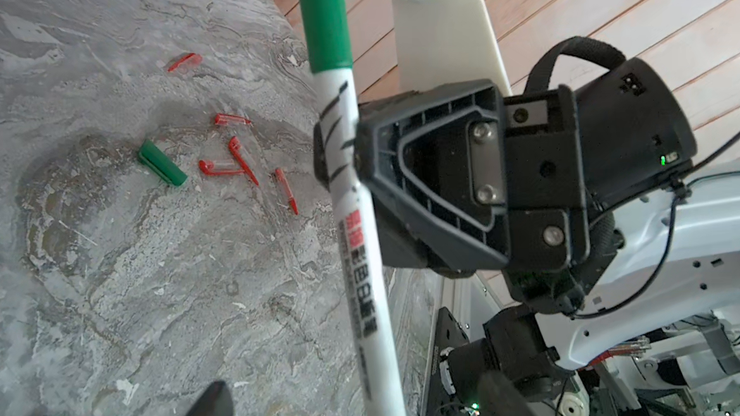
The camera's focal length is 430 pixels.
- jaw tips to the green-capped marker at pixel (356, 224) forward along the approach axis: 3 centimetres
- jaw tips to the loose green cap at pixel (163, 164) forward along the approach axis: 23 centimetres
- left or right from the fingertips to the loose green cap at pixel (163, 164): Left
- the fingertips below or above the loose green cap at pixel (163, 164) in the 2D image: Below
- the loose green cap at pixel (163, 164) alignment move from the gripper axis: Left: 15 centimetres / down: 7 centimetres
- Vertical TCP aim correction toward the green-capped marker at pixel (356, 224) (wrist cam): Up
